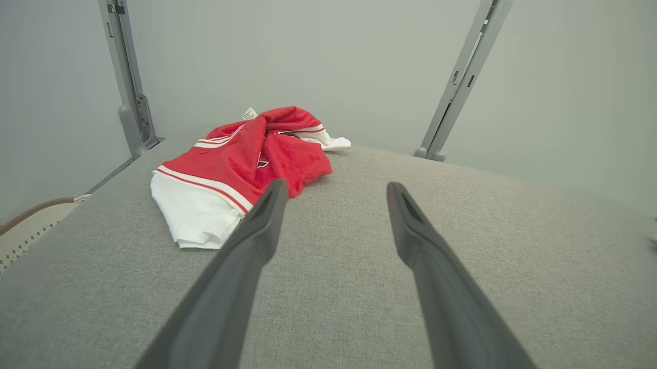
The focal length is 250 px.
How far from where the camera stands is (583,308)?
0.27 metres

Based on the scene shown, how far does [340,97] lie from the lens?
31.09 inches

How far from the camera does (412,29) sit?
0.67 meters

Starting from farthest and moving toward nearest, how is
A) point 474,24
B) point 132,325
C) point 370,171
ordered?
point 474,24 > point 370,171 > point 132,325

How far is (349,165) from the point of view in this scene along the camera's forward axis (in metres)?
0.42

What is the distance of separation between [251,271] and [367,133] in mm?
813

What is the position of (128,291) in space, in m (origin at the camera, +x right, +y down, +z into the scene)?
(-0.172, 0.100, 0.209)

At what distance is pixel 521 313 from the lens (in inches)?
9.83

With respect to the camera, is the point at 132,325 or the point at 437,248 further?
the point at 132,325

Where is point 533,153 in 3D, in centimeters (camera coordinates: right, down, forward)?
(70.6, -7.8, 83.6)

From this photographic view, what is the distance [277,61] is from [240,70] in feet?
0.40

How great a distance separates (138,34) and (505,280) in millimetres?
1039

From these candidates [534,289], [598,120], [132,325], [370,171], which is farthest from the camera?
[598,120]

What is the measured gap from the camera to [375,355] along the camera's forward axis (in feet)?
0.67

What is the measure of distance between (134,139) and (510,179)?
3.301ft

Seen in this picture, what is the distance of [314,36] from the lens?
69.9 cm

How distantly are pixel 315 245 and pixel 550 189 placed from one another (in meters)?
0.54

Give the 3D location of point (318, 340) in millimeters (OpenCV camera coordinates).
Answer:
(-7, 137, 206)

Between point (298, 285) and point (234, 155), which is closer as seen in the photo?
point (298, 285)

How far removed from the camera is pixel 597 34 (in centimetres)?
62.8

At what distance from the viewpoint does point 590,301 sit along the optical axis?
0.899ft

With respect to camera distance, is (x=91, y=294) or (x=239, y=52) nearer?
(x=91, y=294)

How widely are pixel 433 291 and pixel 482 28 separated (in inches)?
33.04
